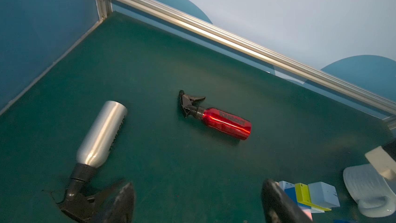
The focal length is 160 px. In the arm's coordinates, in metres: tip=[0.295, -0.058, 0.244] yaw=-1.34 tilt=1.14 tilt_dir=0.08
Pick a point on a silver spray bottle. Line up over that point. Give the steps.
Silver spray bottle: at (102, 134)
Going straight down, the gripper lands at: (155, 213)
Gap right in the picture ≈ -0.109 m
Gap up in the picture ≈ 0.103 m
Picture right, in the arm's axes = (cos(yaw), sin(yaw)) = (cos(-1.34), sin(-1.34)) = (0.229, -0.973)
Picture up, in the arm's axes = (-sin(yaw), cos(yaw)) = (0.973, 0.229)
Move = gap right · picture right + gap up · picture up = -0.109 · (0.229, -0.973) + 0.103 · (0.973, 0.229) = (0.075, 0.130) m
New position = tip + move = (0.295, -0.058) + (0.075, 0.130) = (0.370, 0.072) m
Length of the move = √(0.075² + 0.130²) = 0.150 m
Lined up before the move (within 0.02 m)? 0.150 ≥ 0.02, so no
